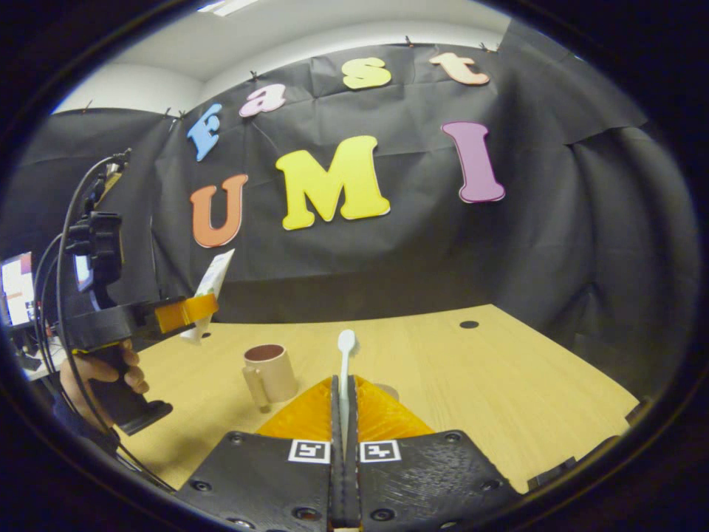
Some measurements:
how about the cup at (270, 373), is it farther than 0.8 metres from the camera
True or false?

false

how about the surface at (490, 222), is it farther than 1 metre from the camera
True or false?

false

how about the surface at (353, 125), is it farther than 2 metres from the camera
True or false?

false

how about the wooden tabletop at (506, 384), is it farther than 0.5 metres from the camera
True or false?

false

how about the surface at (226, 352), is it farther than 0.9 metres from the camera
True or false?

false

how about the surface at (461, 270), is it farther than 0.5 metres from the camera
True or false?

true

